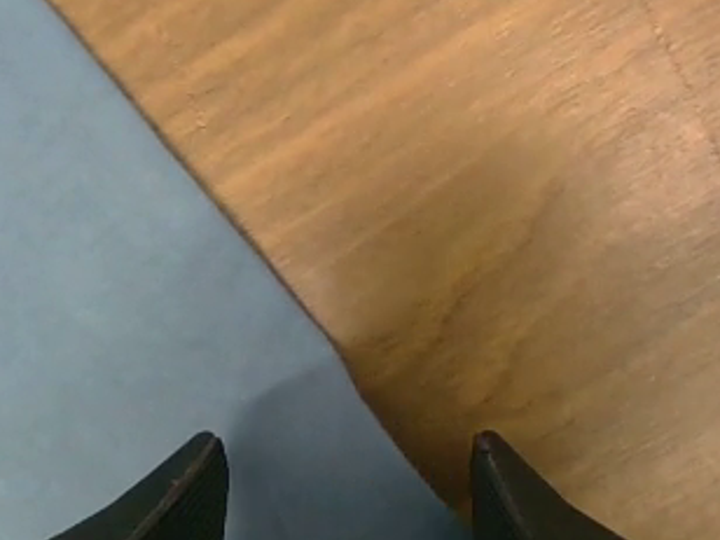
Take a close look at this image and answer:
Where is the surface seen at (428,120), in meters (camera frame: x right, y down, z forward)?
(0.011, -0.024, 0.151)

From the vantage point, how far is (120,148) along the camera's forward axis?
158 millimetres

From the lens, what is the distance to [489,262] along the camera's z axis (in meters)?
0.15

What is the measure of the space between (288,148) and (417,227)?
0.03m

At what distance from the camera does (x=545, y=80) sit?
14.7cm

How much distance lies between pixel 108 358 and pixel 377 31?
0.07m

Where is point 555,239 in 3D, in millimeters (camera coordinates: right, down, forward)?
(32, -5, 148)

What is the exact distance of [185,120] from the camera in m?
0.16

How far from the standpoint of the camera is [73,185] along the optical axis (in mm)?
160

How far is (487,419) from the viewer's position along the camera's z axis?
0.15 meters

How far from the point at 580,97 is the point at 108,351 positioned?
91 millimetres

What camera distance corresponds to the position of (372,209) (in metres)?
0.15

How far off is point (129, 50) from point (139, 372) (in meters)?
0.06

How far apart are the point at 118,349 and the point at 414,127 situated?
0.06m

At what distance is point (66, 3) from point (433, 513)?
0.350ft

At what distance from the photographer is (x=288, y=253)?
0.510ft

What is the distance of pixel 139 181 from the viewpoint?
0.518 ft

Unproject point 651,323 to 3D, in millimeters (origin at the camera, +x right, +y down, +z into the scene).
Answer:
(47, 9, 146)
